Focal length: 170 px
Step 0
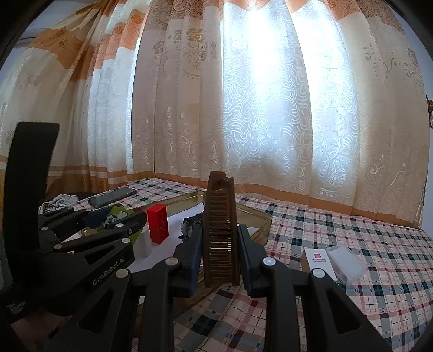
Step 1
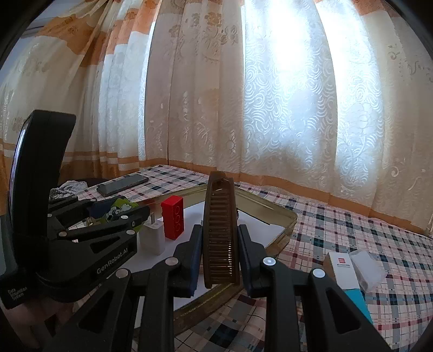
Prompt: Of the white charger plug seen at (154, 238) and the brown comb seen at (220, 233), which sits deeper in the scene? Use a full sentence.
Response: Comparing how far the white charger plug seen at (154, 238) and the brown comb seen at (220, 233) are from the camera, the farther is the white charger plug.

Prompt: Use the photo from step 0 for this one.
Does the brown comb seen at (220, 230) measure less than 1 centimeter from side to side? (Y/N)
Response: N.

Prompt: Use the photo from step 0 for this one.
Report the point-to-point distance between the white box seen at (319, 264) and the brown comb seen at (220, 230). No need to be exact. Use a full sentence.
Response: distance from the white box seen at (319, 264) to the brown comb seen at (220, 230) is roughly 18 centimeters

